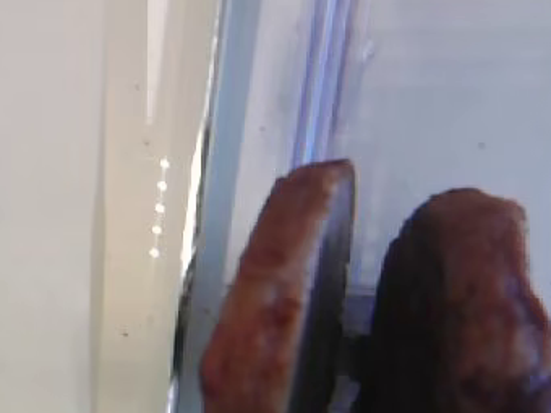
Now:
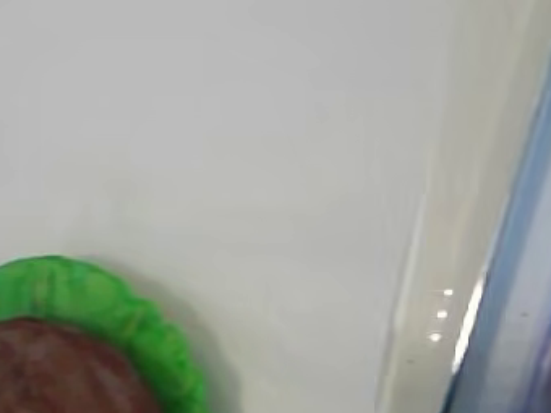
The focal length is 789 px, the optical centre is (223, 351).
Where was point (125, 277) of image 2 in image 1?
out of view
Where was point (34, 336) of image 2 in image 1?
out of view
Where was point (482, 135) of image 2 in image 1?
[166, 37]
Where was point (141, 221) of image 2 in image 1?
out of view
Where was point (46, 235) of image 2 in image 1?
out of view
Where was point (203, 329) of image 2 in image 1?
out of view
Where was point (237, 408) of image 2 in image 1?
out of view
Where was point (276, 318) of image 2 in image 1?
out of view
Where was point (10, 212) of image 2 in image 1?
out of view
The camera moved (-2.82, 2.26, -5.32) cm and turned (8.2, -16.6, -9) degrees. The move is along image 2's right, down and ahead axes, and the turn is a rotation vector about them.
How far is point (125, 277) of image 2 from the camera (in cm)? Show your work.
Same point in image 1: out of view, so can't triangulate
Estimated depth ≈ 28.9 cm
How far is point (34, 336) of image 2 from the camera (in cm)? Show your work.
Same point in image 1: out of view, so can't triangulate
Estimated depth ≈ 26.3 cm
